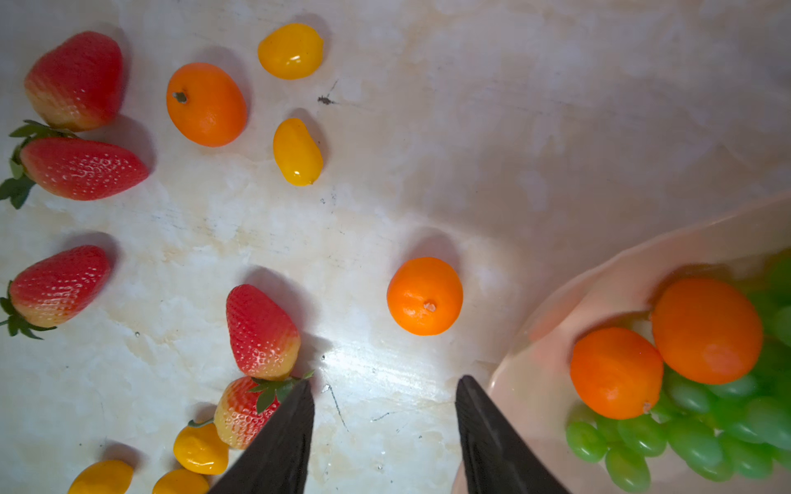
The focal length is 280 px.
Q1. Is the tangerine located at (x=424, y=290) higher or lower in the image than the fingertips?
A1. Higher.

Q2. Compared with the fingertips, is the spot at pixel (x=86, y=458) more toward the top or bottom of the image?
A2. Bottom.

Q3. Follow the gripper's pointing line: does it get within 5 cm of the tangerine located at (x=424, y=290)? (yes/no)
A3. Yes.

